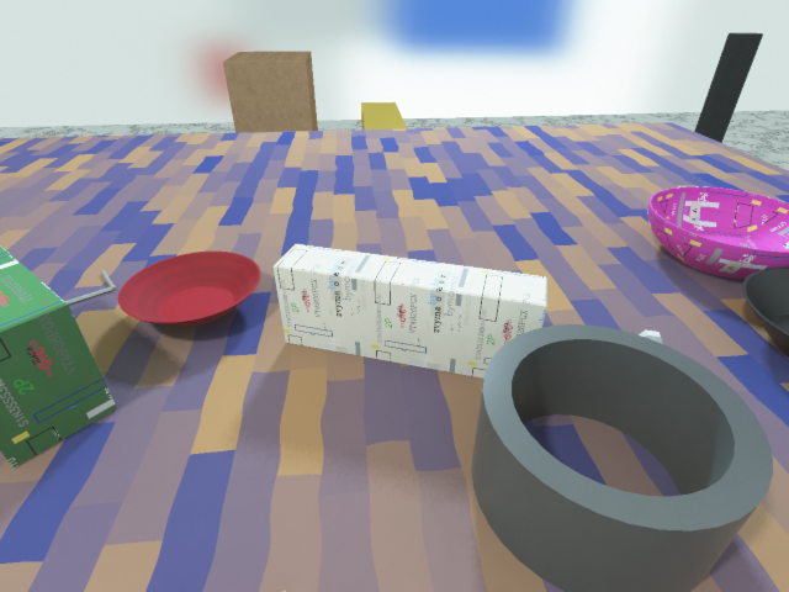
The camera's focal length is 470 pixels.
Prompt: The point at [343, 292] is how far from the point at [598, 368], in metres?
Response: 0.129

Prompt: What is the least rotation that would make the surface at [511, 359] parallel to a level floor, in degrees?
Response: 1

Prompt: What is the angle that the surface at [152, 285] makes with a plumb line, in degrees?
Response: 49

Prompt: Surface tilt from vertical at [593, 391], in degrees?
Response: 0

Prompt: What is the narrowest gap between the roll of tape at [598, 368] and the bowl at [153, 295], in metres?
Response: 0.154

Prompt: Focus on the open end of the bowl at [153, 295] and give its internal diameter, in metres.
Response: 0.081

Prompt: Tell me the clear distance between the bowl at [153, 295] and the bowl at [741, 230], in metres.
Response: 0.289

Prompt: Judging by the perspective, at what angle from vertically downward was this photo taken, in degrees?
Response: 56

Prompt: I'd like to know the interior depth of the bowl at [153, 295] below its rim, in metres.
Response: 0.016

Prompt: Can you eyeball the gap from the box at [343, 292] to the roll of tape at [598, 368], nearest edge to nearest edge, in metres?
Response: 0.009

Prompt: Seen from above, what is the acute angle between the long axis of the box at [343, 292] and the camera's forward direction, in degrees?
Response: 75

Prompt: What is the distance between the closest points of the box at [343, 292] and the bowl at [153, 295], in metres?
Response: 0.027

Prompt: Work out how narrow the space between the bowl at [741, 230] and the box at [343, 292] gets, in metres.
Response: 0.153

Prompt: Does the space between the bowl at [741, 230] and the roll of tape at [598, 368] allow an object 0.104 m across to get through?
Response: yes

